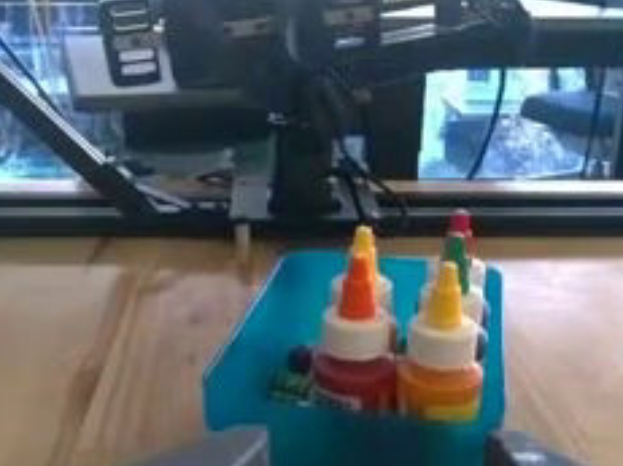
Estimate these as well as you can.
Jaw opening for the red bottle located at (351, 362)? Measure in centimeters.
2.7 cm

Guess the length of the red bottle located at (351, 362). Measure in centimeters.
6.0 cm

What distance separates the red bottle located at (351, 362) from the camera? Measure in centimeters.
35.1 cm

